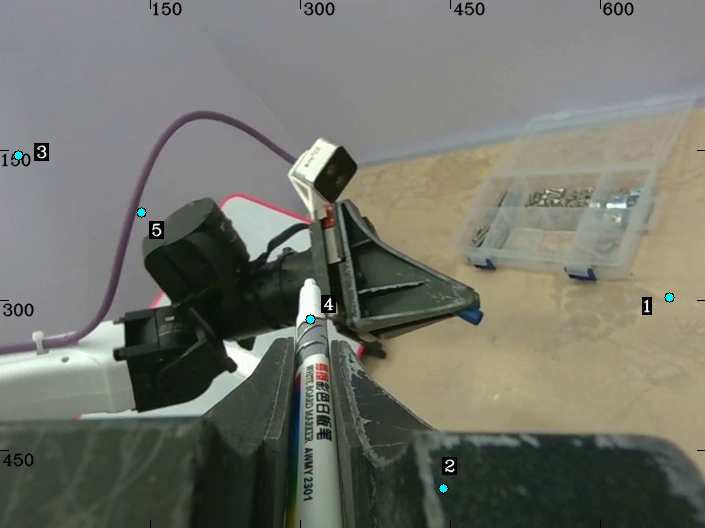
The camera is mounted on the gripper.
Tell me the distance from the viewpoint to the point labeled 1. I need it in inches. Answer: Looks like 18.3 inches.
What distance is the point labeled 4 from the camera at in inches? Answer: Roughly 6.0 inches from the viewpoint.
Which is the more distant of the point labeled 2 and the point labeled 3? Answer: The point labeled 3 is further.
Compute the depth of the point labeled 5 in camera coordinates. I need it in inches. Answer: Maybe 31.1 inches.
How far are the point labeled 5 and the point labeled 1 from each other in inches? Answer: Approximately 29.2 inches.
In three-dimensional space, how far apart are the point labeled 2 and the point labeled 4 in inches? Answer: It's about 4.8 inches.
